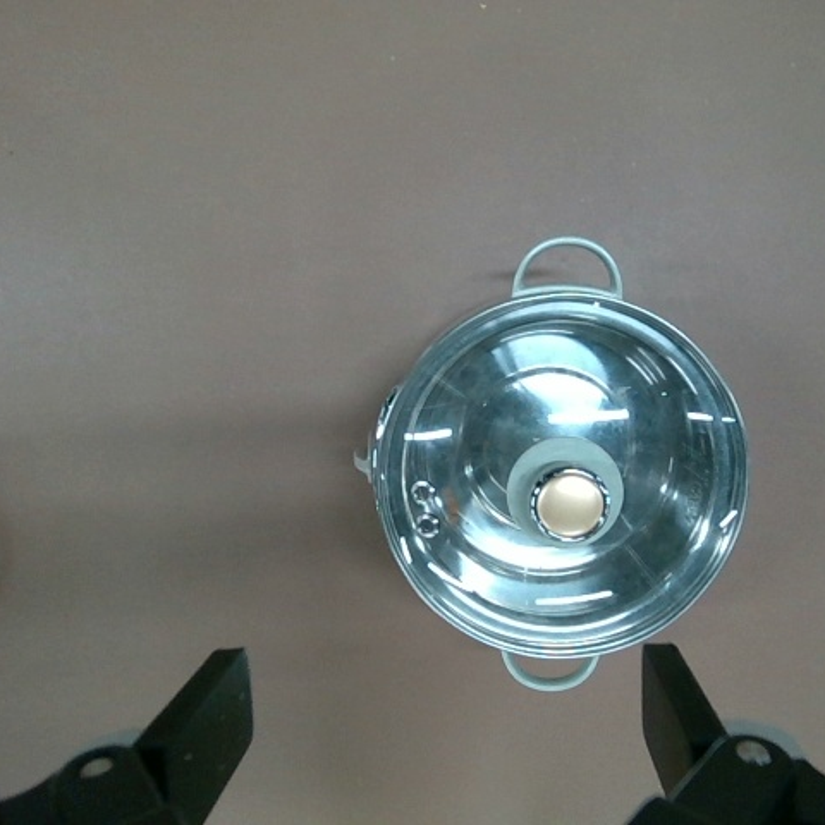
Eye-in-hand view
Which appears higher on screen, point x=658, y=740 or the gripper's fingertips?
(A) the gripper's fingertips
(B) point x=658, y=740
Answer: (A) the gripper's fingertips
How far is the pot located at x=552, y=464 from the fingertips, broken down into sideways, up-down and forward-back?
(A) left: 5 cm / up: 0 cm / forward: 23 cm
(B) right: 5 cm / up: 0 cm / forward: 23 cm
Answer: (B) right: 5 cm / up: 0 cm / forward: 23 cm
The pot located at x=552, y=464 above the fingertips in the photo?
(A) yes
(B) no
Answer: (A) yes
